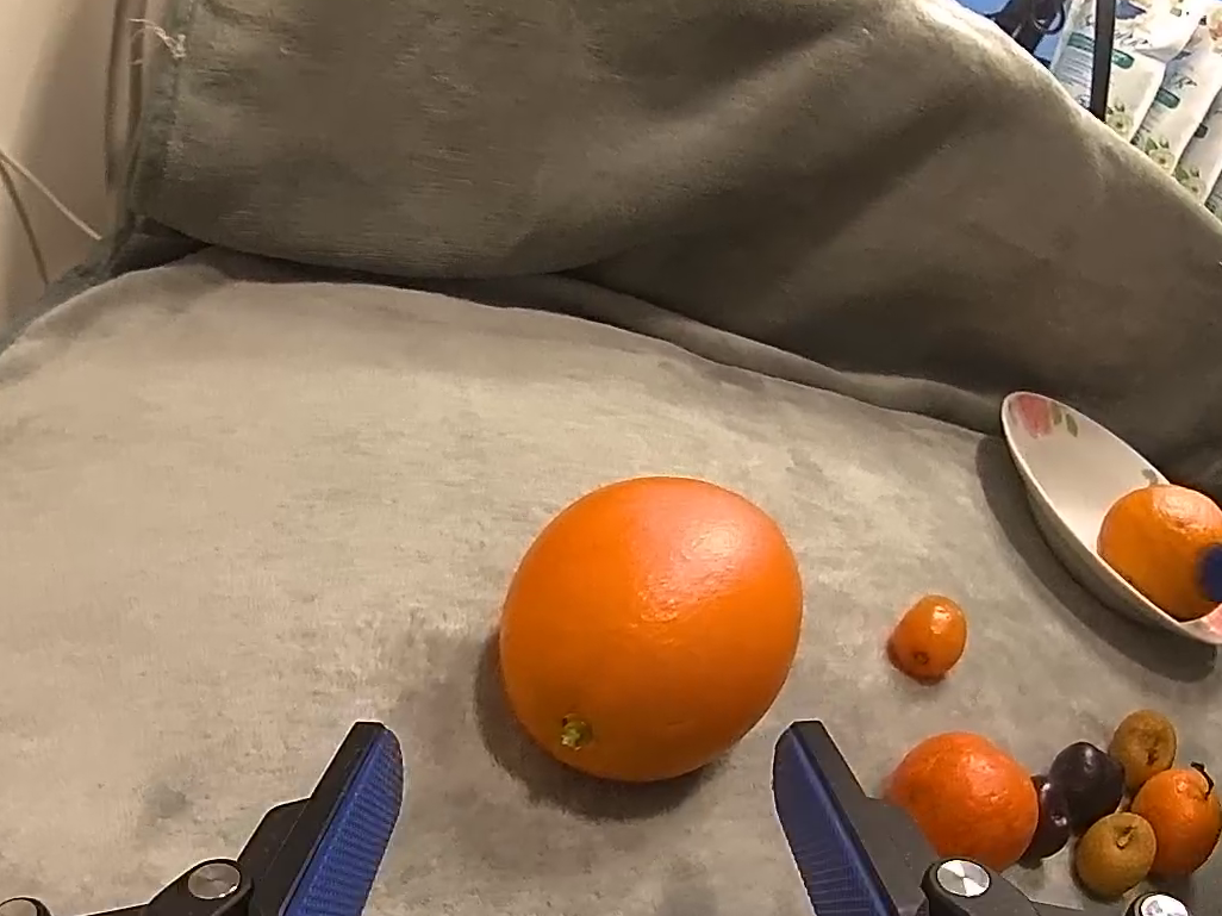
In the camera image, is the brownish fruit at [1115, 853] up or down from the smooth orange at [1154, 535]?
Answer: down
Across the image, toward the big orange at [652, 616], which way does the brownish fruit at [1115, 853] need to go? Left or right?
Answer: left
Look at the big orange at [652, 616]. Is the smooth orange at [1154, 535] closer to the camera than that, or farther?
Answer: farther
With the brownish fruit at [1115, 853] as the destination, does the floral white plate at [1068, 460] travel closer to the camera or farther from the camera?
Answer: closer
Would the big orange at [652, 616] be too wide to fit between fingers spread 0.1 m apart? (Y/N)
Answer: N
